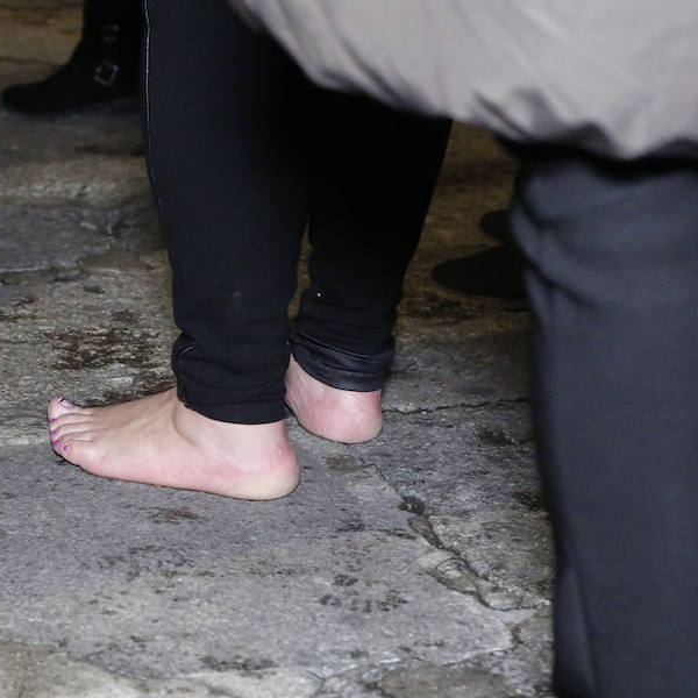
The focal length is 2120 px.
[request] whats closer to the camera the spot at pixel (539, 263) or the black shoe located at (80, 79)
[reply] The spot at pixel (539, 263).
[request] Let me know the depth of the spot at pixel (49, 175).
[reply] About 274.6 centimeters.
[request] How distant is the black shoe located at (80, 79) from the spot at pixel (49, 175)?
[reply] About 34.2 centimeters.
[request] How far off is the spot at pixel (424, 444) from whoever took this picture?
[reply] About 198.7 centimeters.
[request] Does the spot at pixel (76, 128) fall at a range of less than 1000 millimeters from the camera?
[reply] No.
